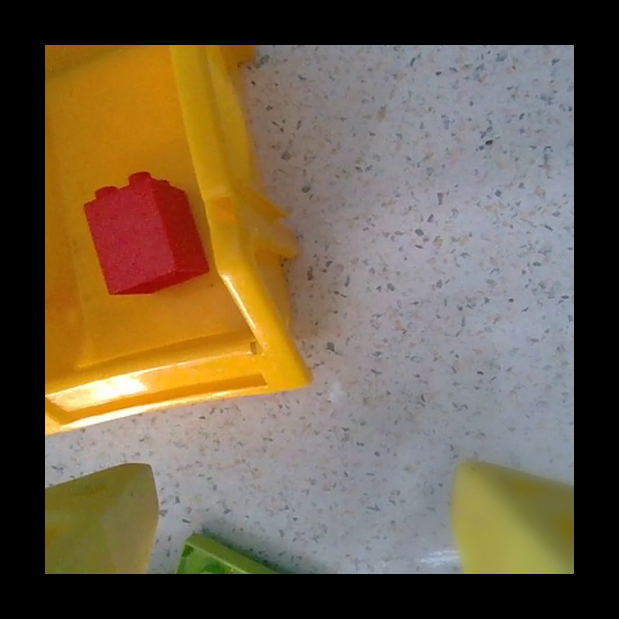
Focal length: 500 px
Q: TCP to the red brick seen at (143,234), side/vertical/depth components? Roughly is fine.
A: left by 6 cm, up by 1 cm, forward by 12 cm
